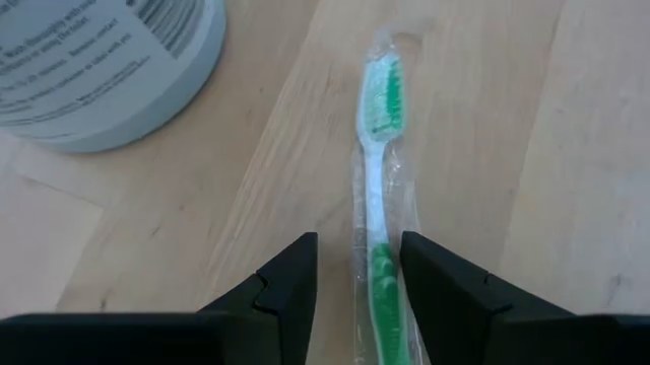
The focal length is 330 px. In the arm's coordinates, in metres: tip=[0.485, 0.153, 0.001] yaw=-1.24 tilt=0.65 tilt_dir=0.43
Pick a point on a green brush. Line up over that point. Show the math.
Green brush: pixel (378, 193)
Where the gripper would land: (358, 242)
Offset right in the picture ≈ 0.007 m
Offset up in the picture ≈ 0.014 m
Picture right, in the arm's axes = (cos(yaw), sin(yaw)) = (cos(-1.24), sin(-1.24)) = (0.325, -0.946)
Picture up, in the arm's axes = (-sin(yaw), cos(yaw)) = (0.946, 0.325)
Move = offset right × picture right + offset up × picture up = 0.007 × (0.325, -0.946) + 0.014 × (0.946, 0.325) = (0.016, -0.002) m
Goal = tip + move = (0.485, 0.153) + (0.016, -0.002) = (0.501, 0.151) m
Distance to move = √(0.016² + (-0.002)²) = 0.016 m
Lined up before moving (within 0.02 m)? 0.016 < 0.02, so yes
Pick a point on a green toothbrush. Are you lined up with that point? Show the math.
Green toothbrush: pixel (380, 172)
Where the gripper would land: (358, 242)
Offset right in the picture ≈ 0.007 m
Offset up in the picture ≈ 0.022 m
Picture right, in the arm's axes = (cos(yaw), sin(yaw)) = (cos(-1.24), sin(-1.24)) = (0.325, -0.946)
Picture up, in the arm's axes = (-sin(yaw), cos(yaw)) = (0.946, 0.325)
Move = offset right × picture right + offset up × picture up = 0.007 × (0.325, -0.946) + 0.022 × (0.946, 0.325) = (0.023, 0.001) m
Goal = tip + move = (0.485, 0.153) + (0.023, 0.001) = (0.508, 0.154) m
Distance to move = √(0.023² + 0.001²) = 0.023 m
Lined up (within 0.02 m)? 0.023 ≥ 0.02, so no
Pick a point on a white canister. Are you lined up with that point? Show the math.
White canister: pixel (102, 61)
Where the gripper would land: (358, 242)
Offset right in the picture ≈ -0.069 m
Offset up in the picture ≈ 0.045 m
Picture right, in the arm's axes = (cos(yaw), sin(yaw)) = (cos(-1.24), sin(-1.24)) = (0.325, -0.946)
Picture up, in the arm's axes = (-sin(yaw), cos(yaw)) = (0.946, 0.325)
Move = offset right × picture right + offset up × picture up = -0.069 × (0.325, -0.946) + 0.045 × (0.946, 0.325) = (0.020, 0.080) m
Goal = tip + move = (0.485, 0.153) + (0.020, 0.080) = (0.505, 0.233) m
Distance to move = √(0.020² + 0.080²) = 0.082 m
Lined up (within 0.02 m)? 0.082 ≥ 0.02, so no
